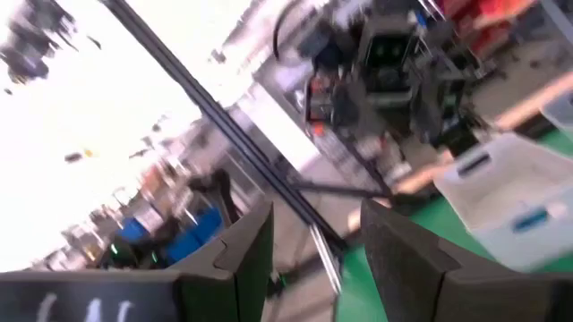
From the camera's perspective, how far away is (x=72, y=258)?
93.14 inches

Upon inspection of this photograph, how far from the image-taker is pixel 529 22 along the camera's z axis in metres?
2.44

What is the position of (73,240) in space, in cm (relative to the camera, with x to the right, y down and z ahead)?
(-175.8, 63.6, 234.0)

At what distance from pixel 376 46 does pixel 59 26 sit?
2.47 meters

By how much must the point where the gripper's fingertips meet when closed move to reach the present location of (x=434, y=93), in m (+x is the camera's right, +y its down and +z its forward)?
(0.147, -0.093, 0.198)

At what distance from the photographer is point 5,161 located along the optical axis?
2053 mm

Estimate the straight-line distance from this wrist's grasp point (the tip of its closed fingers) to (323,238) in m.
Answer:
0.59

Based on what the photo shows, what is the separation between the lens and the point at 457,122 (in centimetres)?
55.3

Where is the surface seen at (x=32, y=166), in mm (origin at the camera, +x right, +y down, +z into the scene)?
(-1903, 30, 2123)

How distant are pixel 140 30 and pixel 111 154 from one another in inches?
84.01

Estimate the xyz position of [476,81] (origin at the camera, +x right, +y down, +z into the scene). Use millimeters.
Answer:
(2190, -939, 3306)

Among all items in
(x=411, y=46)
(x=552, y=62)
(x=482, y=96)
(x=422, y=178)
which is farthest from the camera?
(x=482, y=96)

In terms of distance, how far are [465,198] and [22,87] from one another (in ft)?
8.72

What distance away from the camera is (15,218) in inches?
86.46

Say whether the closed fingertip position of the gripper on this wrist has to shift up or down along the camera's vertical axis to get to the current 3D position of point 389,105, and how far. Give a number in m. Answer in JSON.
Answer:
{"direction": "up", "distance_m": 0.085}

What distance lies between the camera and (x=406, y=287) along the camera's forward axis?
7.2cm

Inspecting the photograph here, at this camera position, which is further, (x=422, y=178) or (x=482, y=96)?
(x=482, y=96)

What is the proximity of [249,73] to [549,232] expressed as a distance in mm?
3672

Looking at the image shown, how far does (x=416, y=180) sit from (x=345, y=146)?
1.97m

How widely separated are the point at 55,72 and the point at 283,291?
89.29 inches

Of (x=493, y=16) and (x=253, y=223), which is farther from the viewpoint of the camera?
(x=493, y=16)

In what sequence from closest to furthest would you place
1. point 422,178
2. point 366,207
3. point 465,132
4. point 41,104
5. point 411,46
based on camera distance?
1. point 366,207
2. point 411,46
3. point 465,132
4. point 422,178
5. point 41,104

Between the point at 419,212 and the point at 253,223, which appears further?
the point at 419,212

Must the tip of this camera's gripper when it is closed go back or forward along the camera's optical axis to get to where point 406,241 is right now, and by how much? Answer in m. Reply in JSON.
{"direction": "back", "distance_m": 0.038}

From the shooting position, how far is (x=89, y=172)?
2.33m

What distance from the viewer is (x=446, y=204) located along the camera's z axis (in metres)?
0.56

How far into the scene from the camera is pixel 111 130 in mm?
2343
